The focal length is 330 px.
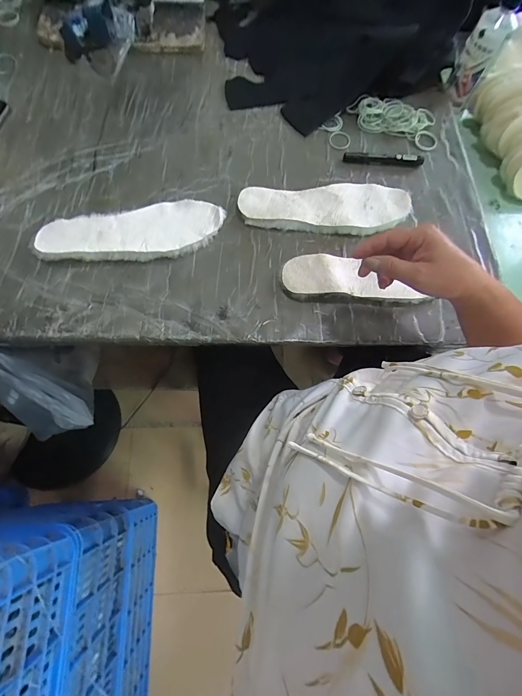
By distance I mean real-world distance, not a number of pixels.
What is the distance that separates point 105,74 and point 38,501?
116.2 centimetres

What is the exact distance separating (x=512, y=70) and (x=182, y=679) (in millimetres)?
1640

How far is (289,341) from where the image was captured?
19.32 inches

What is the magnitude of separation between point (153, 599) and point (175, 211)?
3.514 feet

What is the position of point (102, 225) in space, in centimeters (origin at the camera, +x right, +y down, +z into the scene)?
(-24.8, -19.1, 52.3)

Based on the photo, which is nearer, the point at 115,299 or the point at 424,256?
the point at 424,256

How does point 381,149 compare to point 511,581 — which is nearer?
point 511,581

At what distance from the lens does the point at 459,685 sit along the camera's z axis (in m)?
0.12

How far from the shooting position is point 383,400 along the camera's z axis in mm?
267

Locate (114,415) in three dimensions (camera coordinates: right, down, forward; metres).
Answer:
(-0.496, 0.228, 1.128)

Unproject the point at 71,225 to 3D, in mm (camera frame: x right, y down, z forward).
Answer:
(-297, -192, 522)

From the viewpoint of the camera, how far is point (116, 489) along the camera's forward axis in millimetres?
1074

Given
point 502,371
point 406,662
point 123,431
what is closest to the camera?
point 406,662

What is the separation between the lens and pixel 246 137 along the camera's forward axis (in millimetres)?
635

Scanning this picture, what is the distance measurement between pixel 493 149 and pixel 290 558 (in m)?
0.82

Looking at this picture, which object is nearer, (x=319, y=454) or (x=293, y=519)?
(x=293, y=519)

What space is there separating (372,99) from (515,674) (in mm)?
809

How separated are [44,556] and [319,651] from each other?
1.578 ft

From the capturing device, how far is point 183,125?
623mm

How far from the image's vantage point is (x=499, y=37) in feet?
1.95

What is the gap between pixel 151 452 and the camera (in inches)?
44.63

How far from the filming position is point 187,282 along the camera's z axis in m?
0.51

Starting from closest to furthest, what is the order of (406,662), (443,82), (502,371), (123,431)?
(406,662) → (502,371) → (443,82) → (123,431)
